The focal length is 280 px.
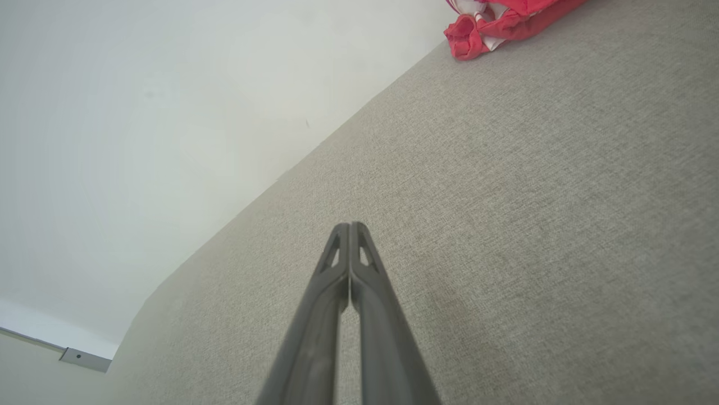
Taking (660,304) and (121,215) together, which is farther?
(121,215)

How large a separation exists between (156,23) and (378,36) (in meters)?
0.390

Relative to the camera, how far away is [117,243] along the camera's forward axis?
2.334ft

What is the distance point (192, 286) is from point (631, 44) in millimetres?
478

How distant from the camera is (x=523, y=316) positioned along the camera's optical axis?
121 mm

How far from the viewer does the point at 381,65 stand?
21.16 inches

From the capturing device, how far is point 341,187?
0.282m

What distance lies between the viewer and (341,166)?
1.025ft

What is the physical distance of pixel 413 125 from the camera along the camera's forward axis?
0.868 feet

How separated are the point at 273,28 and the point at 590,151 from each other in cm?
53.7

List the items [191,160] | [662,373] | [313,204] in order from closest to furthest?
[662,373] → [313,204] → [191,160]

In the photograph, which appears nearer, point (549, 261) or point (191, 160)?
point (549, 261)

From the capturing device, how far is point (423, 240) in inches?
6.95

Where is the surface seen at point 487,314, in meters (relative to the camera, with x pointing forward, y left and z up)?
(0.131, -0.061, -0.043)

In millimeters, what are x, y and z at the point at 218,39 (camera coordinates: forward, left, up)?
(485, 253, 331)

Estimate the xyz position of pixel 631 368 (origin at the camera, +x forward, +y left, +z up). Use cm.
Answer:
(9.3, -9.7, -5.1)

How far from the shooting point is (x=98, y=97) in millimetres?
516

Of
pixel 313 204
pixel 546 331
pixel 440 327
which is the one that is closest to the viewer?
pixel 546 331

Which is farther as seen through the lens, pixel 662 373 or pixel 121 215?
pixel 121 215

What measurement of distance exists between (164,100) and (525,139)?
2.085 feet

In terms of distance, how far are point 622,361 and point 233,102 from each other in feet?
2.111

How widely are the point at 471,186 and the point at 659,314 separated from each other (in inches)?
4.26

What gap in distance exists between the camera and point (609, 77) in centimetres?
16.1
